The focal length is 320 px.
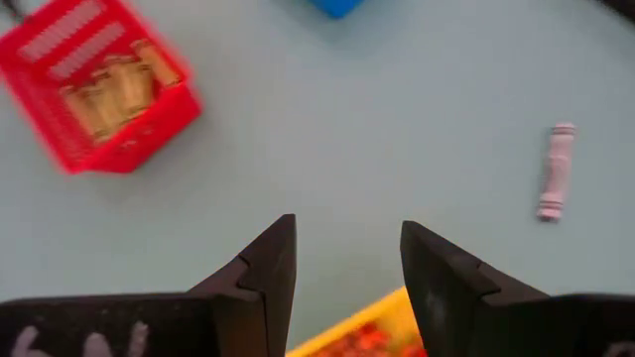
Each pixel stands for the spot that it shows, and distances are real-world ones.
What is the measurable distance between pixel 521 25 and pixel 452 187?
0.535 ft

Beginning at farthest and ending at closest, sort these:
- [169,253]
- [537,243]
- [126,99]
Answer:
1. [126,99]
2. [169,253]
3. [537,243]

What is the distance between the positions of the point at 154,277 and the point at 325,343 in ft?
0.493

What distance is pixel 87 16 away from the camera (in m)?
0.276

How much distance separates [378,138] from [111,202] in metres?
0.234

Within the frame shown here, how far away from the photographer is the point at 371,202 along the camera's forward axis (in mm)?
248

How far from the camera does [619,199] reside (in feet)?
0.736

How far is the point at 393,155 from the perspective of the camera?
25.7cm

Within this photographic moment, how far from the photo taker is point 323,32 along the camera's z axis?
30.2cm

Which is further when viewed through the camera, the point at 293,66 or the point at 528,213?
the point at 293,66

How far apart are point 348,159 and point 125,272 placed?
20.0 centimetres

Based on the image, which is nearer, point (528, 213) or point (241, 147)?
point (528, 213)

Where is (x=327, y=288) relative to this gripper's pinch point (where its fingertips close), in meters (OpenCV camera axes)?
(-0.006, 0.059, 0.124)

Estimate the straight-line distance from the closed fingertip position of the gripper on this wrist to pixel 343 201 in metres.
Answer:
0.142

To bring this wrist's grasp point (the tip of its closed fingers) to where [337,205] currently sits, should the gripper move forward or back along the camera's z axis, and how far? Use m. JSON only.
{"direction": "forward", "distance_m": 0.141}

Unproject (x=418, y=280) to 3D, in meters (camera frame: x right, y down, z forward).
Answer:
(0.027, 0.028, 0.090)

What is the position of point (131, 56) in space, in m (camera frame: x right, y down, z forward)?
(-0.183, -0.120, 0.308)

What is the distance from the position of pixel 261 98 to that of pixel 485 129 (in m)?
0.190

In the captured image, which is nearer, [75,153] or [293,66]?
[75,153]

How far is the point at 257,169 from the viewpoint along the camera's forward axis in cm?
26.9

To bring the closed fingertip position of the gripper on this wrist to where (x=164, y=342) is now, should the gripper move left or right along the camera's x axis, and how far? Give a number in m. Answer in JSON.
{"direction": "left", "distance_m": 0.029}

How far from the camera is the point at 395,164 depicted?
255mm

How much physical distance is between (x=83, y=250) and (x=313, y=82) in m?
0.240

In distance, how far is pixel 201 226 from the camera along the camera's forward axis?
26.0cm

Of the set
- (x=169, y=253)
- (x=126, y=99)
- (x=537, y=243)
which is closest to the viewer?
(x=537, y=243)

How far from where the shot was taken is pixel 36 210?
283mm

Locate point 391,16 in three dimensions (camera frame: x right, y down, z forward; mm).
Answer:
(65, -152, 299)
